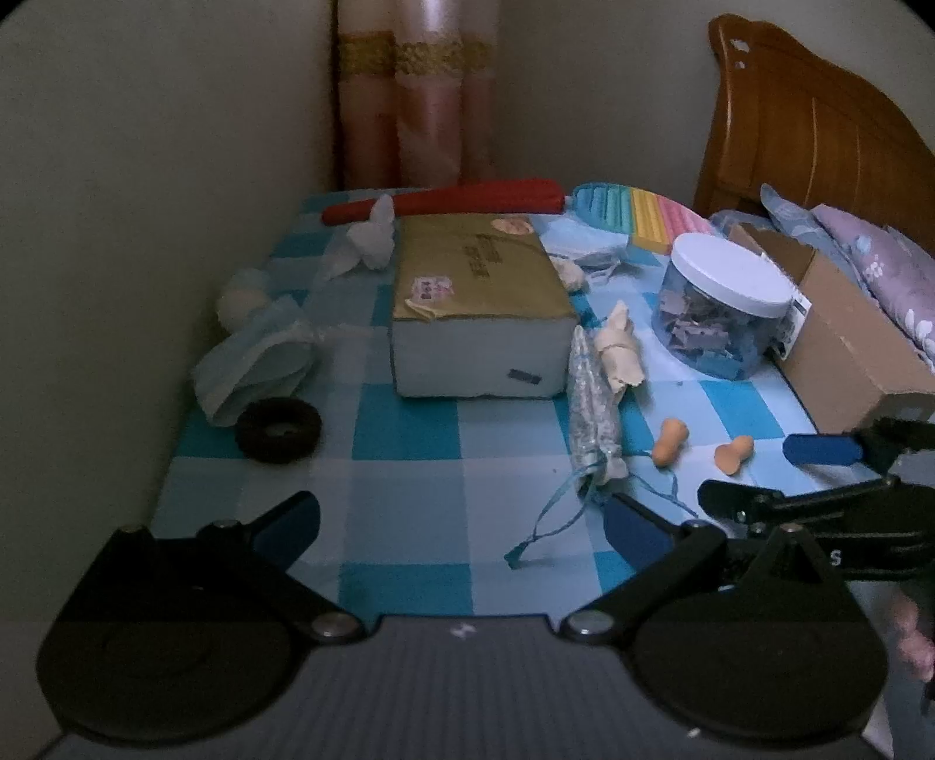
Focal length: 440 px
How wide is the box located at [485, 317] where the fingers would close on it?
around 8.9 centimetres
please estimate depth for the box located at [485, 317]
around 20.6 centimetres
